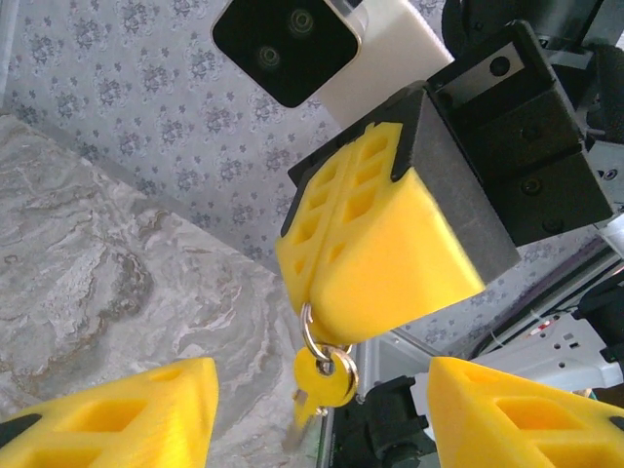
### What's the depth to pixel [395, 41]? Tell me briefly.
Along the camera's viewing axis, pixel [395, 41] is 11.7 cm out.

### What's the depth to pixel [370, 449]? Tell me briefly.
Along the camera's viewing axis, pixel [370, 449] is 40.7 cm out.

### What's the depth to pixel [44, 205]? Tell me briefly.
Along the camera's viewing axis, pixel [44, 205] is 51.4 cm out.

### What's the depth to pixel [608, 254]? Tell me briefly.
Along the camera's viewing axis, pixel [608, 254] is 62.4 cm out.

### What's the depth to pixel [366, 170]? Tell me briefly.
Along the camera's viewing axis, pixel [366, 170] is 9.7 cm out.

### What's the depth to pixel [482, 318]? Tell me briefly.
Along the camera's viewing axis, pixel [482, 318] is 73.8 cm out.

